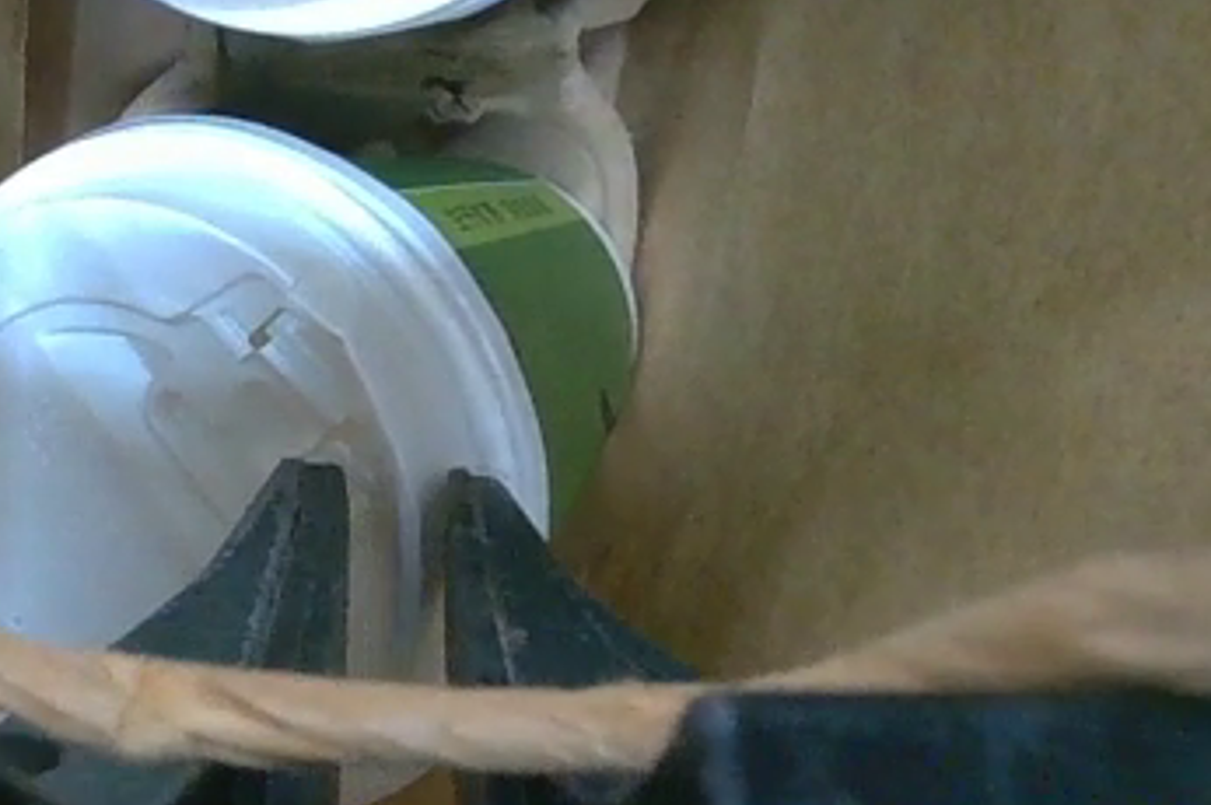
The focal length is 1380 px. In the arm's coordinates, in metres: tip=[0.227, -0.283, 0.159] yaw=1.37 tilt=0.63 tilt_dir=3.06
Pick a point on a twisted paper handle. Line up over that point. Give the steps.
Twisted paper handle: at (145, 705)
Going straight down, the gripper lands at: (392, 494)
Offset right in the image ≈ -0.008 m
Offset up in the image ≈ 0.014 m (measured in the arm's xy plane; from this camera angle, the point appears below the landing spot)
Image right, in the arm's axes = (cos(yaw), sin(yaw)) = (cos(1.37), sin(1.37)) = (0.199, 0.980)
Image up, in the arm's axes = (-sin(yaw), cos(yaw)) = (-0.980, 0.199)
Move = offset right × image right + offset up × image up = -0.008 × (0.199, 0.980) + 0.014 × (-0.980, 0.199) = (-0.015, -0.005) m
Goal = tip + move = (0.227, -0.283) + (-0.015, -0.005) = (0.212, -0.288) m
Distance to move = √((-0.015)² + (-0.005)²) = 0.016 m
Lined up before the move (within 0.02 m)? 0.016 < 0.02, so yes
